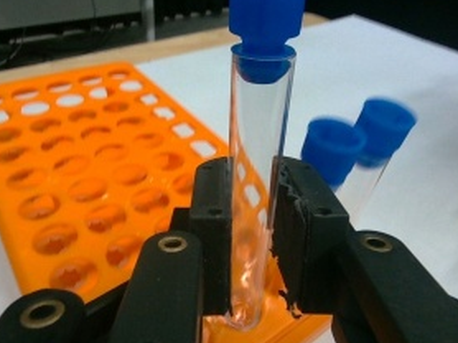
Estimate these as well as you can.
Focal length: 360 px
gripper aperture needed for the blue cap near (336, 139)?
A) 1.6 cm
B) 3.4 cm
A) 1.6 cm

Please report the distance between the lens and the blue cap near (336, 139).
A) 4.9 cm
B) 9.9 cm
B) 9.9 cm

